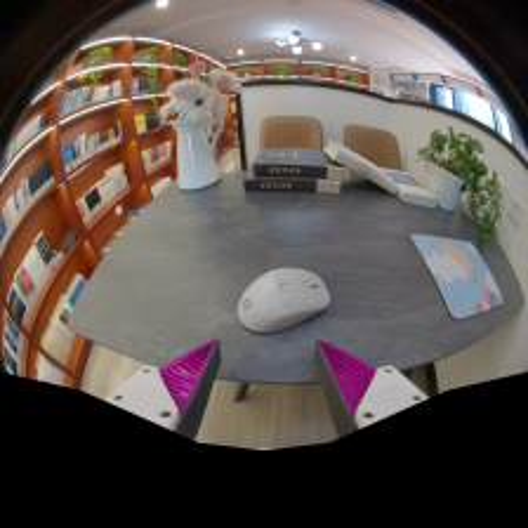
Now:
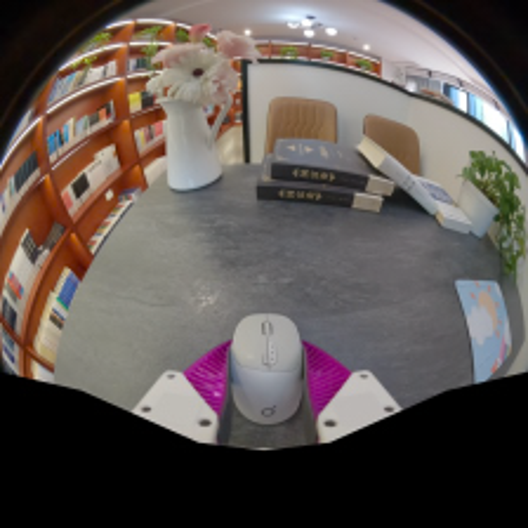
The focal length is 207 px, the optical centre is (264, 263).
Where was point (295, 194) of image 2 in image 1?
[272, 185]
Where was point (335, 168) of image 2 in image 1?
[301, 164]
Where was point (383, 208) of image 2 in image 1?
[342, 190]
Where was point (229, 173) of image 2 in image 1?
[226, 177]
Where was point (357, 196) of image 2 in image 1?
[319, 183]
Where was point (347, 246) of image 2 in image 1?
[308, 213]
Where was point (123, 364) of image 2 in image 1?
[141, 288]
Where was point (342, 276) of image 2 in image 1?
[302, 229]
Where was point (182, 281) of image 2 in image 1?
[190, 237]
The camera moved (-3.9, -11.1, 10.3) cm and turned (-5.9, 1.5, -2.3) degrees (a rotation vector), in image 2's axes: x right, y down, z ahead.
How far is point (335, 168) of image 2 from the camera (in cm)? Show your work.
Match in image 1: (301, 164)
Lens distortion: too large to triangulate
Estimated depth ~ 31.5 cm
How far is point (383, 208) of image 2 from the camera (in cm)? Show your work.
Match in image 1: (342, 190)
Lens distortion: too large to triangulate
Estimated depth ~ 35.2 cm
